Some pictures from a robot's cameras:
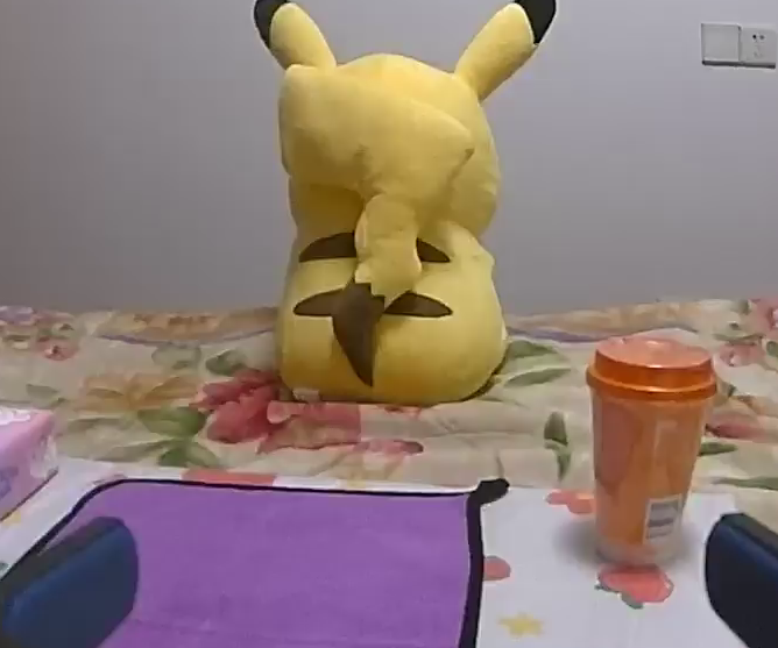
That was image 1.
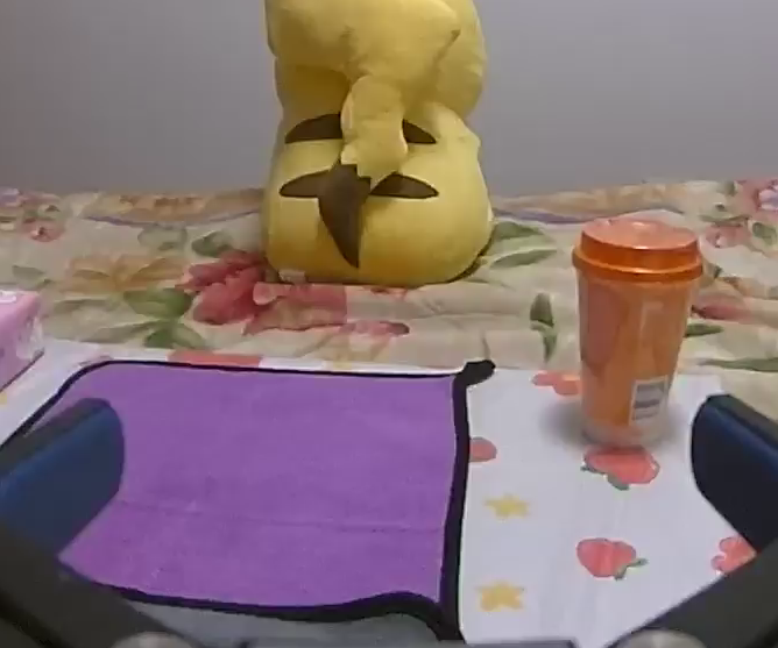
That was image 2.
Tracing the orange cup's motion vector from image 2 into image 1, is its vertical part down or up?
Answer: down
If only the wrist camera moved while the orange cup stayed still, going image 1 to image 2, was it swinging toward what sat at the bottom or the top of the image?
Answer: the bottom
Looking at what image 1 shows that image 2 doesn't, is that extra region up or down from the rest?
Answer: up
